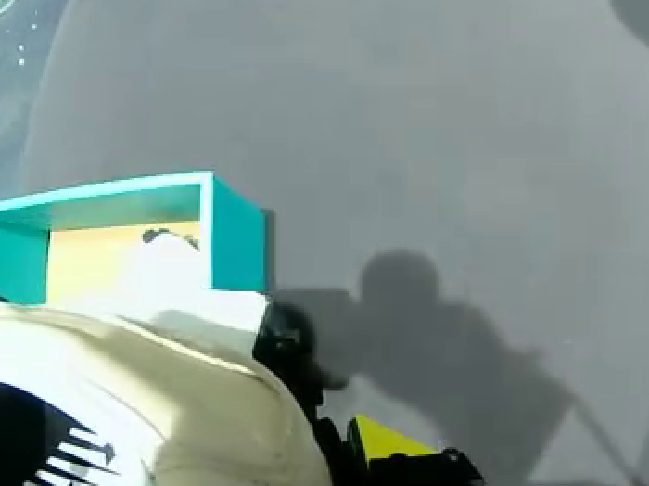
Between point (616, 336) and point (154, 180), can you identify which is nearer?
point (154, 180)

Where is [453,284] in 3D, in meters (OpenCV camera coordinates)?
(0.122, 0.038, 0.356)

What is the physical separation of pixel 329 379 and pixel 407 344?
8.1 centimetres

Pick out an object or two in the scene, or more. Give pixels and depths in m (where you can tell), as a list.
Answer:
- shoe (156, 460)
- shoebox (234, 232): 0.295 m

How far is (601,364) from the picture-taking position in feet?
1.083

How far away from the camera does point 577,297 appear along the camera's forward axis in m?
0.342

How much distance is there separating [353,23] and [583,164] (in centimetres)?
29.9

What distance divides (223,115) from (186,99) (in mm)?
55

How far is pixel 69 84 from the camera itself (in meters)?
0.428

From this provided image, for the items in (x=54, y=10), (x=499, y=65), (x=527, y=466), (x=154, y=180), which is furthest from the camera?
(x=54, y=10)

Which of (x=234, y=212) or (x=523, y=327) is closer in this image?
(x=234, y=212)

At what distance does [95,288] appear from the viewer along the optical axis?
385mm

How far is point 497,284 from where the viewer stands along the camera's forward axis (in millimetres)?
352

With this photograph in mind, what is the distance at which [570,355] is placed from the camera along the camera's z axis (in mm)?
336

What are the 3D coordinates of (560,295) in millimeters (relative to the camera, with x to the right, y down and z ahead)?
(239, 49, 344)

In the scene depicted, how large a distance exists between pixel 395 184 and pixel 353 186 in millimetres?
41

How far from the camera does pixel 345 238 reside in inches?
14.59

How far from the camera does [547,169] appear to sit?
1.179 ft
